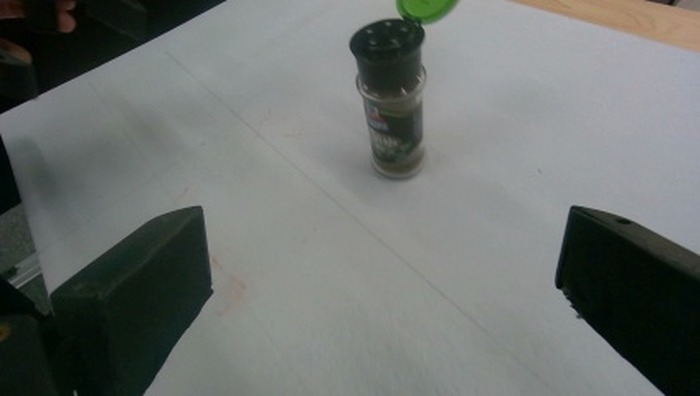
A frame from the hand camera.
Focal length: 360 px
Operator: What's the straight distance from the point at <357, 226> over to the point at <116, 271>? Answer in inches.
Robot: around 7.7 inches
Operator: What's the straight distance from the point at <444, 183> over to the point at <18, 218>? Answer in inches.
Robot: around 14.6 inches
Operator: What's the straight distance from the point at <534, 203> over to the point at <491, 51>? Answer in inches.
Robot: around 6.9 inches
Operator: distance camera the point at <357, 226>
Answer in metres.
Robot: around 0.250 metres
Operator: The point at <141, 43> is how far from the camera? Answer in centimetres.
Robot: around 47.3 centimetres
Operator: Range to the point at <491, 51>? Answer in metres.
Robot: around 0.338 metres
